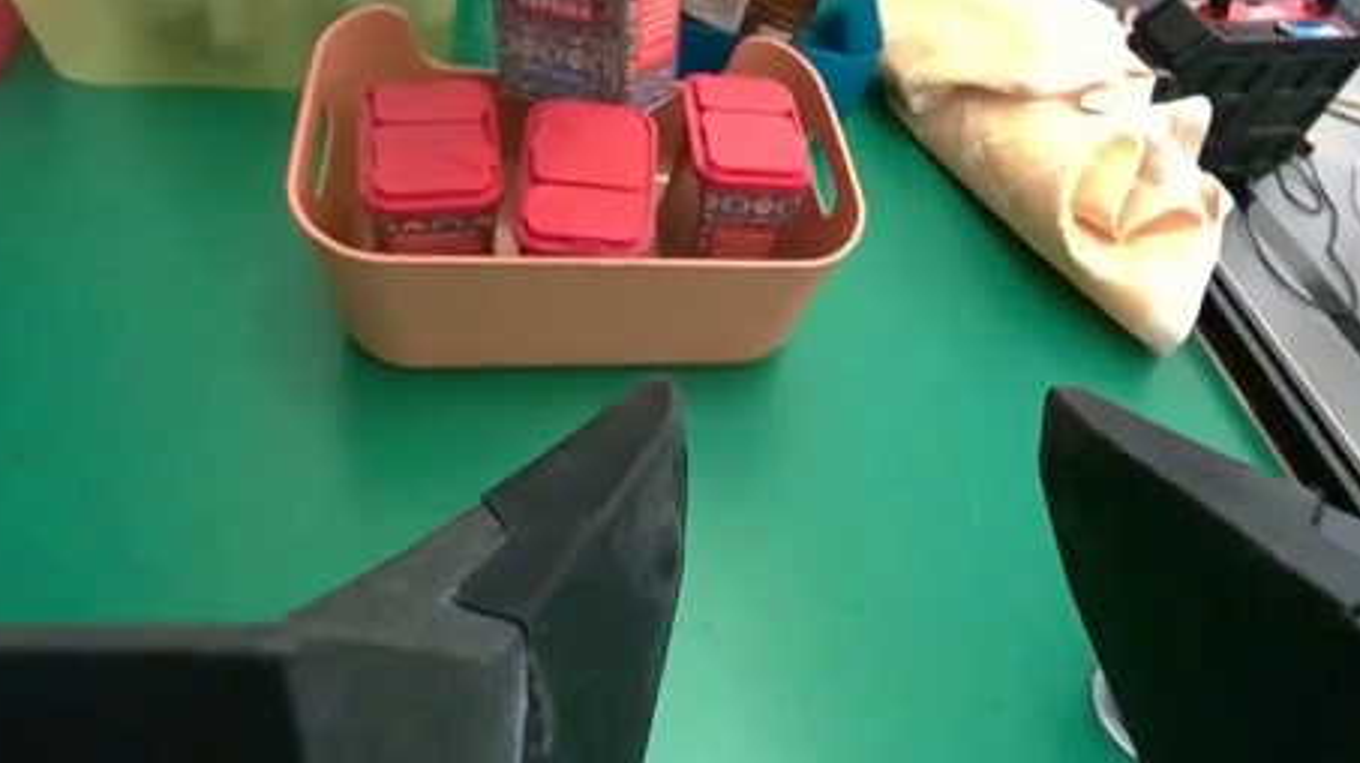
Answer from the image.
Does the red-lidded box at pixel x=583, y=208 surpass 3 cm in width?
Yes.
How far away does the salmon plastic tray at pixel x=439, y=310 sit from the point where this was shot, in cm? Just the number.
33.3
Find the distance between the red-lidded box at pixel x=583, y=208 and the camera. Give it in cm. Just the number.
33.5
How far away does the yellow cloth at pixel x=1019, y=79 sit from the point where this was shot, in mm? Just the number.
515
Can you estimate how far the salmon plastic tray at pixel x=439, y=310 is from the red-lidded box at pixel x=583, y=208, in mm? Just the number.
61
